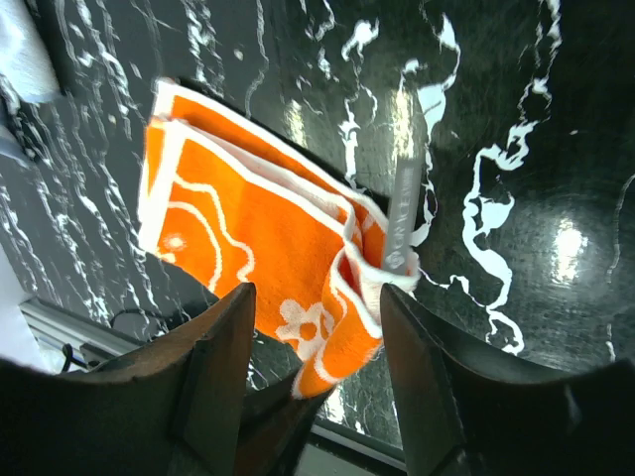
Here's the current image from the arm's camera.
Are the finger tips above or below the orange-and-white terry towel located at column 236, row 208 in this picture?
Below.
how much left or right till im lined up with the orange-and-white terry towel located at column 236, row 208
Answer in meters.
Left: 0.055 meters.
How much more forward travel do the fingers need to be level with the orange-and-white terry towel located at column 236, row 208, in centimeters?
10.6 centimeters.
